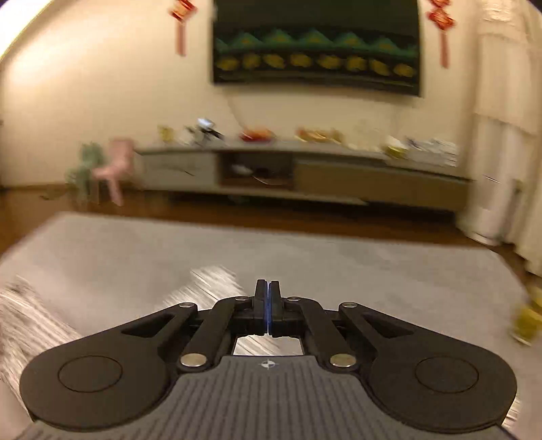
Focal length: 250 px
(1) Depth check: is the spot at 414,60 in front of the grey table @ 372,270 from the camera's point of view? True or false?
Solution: false
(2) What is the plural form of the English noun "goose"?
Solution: Geese
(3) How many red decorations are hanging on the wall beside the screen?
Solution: There are two red decorations hanging on the wall.
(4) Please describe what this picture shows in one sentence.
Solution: A black gripper is positioned over a grey table bearing pale, crumpled, cloth-like items, with a blurred room containing a low cabinet and a wall-mounted screen in the background.
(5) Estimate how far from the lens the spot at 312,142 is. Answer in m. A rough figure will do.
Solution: about 1.4m
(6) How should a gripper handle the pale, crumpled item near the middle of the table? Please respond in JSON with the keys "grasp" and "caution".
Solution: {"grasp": "Pinch a raised fold gently between the two fingers and lift slowly.", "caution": "Avoid pressing the fingertips hard against the table surface."}
